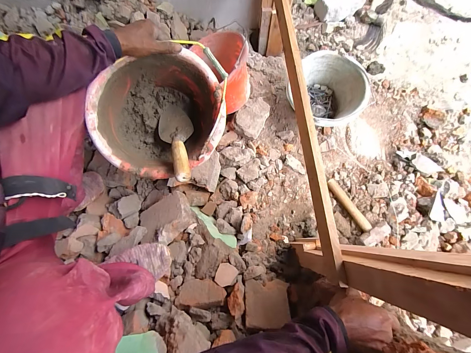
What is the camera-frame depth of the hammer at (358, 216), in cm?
79.0
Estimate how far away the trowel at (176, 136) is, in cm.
57.2
